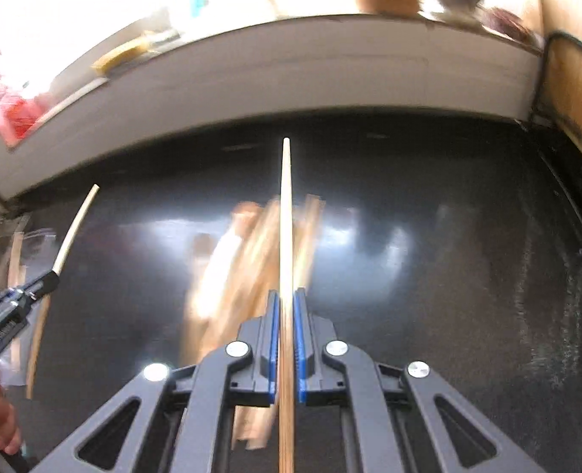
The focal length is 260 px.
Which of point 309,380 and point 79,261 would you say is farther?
point 79,261

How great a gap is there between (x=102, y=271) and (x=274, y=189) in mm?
252

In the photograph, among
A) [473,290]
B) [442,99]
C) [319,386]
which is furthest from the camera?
[442,99]

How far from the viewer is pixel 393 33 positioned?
22.4 cm

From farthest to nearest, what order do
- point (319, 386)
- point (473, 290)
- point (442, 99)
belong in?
1. point (442, 99)
2. point (473, 290)
3. point (319, 386)

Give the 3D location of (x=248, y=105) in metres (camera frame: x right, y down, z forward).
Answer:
(-0.059, -0.184, 0.329)

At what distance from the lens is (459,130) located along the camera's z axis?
0.31 meters

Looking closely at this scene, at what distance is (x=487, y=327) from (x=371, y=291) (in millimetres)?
119

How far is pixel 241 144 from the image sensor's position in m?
0.37

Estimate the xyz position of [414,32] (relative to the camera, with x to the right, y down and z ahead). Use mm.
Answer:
(151, -247, 217)

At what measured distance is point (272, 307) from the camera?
10.6 centimetres

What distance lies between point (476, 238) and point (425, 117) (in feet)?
0.61

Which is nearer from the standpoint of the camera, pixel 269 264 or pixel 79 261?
pixel 269 264

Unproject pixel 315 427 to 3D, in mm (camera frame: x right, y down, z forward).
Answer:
(19, 145, 159)

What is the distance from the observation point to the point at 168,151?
1.246 feet

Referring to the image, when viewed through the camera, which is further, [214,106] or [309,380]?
[214,106]

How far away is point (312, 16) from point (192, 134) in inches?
9.55

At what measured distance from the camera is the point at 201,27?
0.25 meters

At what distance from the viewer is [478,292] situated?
0.645 feet

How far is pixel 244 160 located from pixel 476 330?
1.135 feet

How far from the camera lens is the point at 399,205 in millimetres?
269

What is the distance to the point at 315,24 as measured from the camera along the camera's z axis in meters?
0.23

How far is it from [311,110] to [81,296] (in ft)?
1.33
